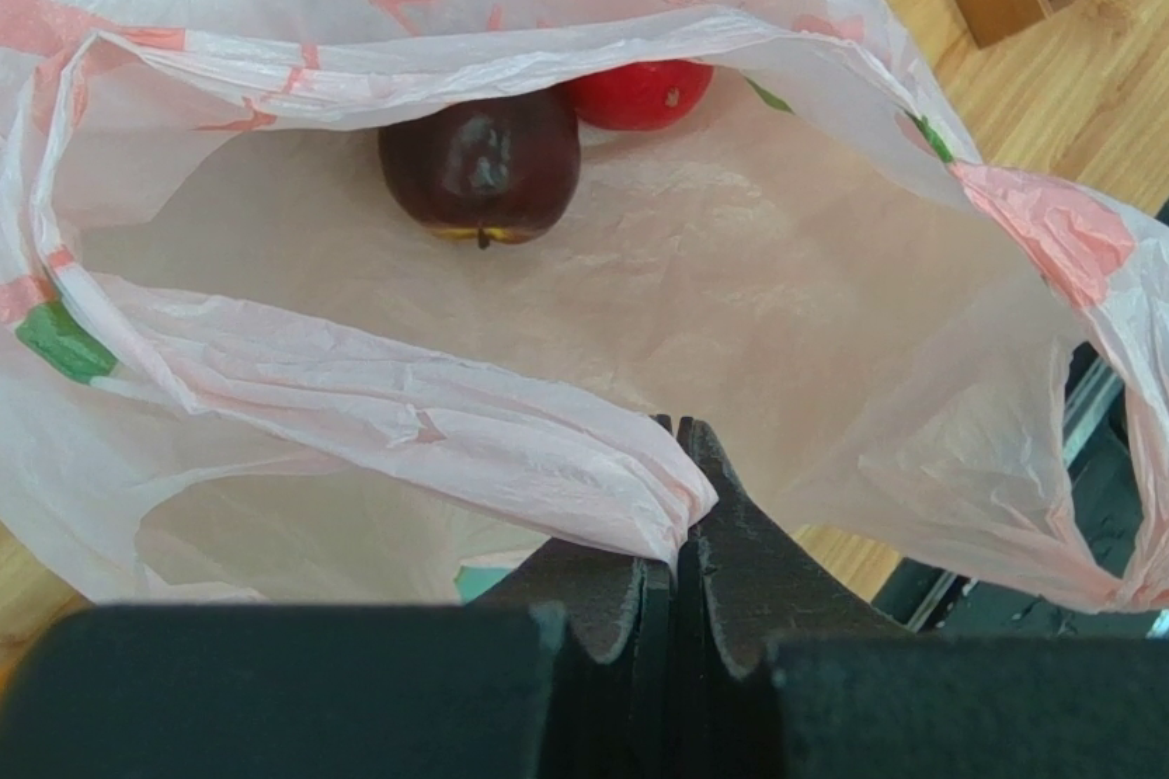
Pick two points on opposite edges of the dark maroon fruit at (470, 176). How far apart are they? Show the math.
Physical span: about 7.1 cm
Edge pixels: (390, 192), (580, 156)
Span in pixels = sqrt((580 - 390)^2 + (192 - 156)^2) = 193 px
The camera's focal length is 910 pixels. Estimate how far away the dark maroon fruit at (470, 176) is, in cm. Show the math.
Distance = focal length * physical span / span in pixels = 910 * 7.1 / 193 = 33.5 cm
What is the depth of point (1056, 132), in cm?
52.5
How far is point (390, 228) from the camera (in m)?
0.360
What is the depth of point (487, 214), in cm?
33.1
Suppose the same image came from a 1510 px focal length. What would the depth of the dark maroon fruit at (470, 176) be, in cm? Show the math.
Distance = focal length * physical span / span in pixels = 1510 * 7.1 / 193 = 55.5 cm
